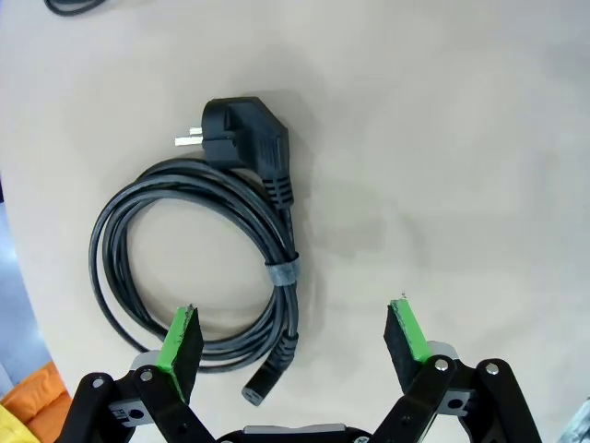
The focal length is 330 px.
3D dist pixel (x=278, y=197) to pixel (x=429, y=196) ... 83 millimetres
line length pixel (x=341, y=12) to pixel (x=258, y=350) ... 209 millimetres
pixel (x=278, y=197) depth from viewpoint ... 172 millimetres
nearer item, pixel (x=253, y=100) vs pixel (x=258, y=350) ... pixel (x=253, y=100)
